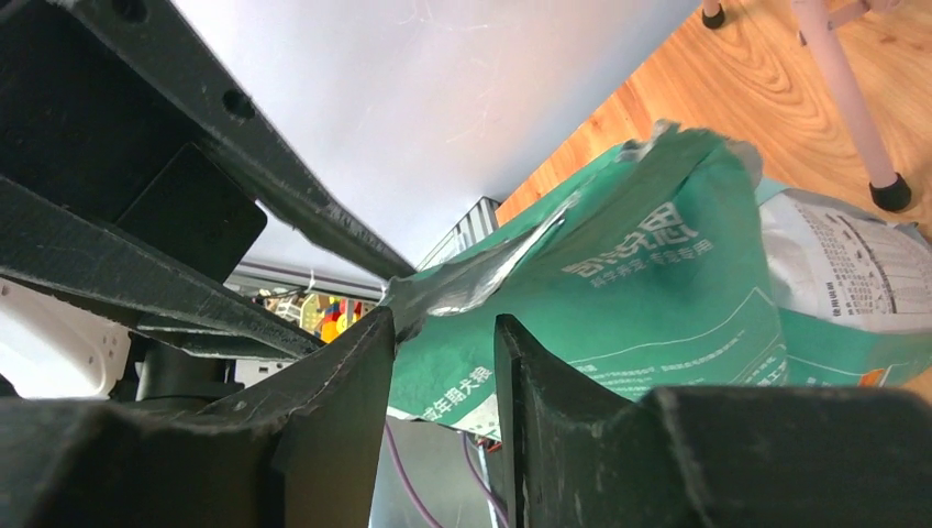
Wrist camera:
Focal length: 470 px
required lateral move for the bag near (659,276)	right
